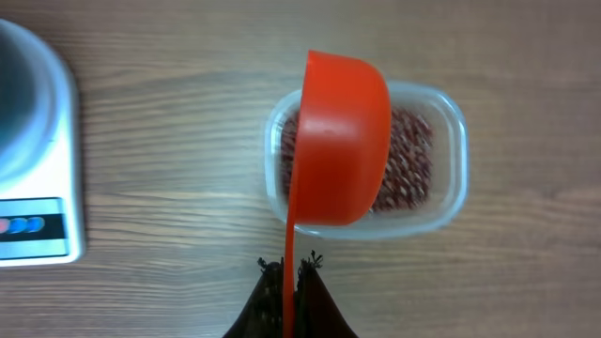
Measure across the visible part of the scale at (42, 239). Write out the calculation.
Actual span ≈ 20.0 cm
Edge pixels: (42, 41), (42, 264)
Span in pixels = 264 - 41 = 223 px
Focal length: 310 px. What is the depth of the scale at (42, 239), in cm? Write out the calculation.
Distance = focal length × actual span / span in pixels = 310 × 20.0 / 223 = 27.8 cm
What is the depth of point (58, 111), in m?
0.265
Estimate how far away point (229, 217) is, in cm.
29.9
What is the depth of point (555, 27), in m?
0.318
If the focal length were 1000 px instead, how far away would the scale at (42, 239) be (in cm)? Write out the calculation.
Distance = focal length × actual span / span in pixels = 1000 × 20.0 / 223 = 89.7 cm
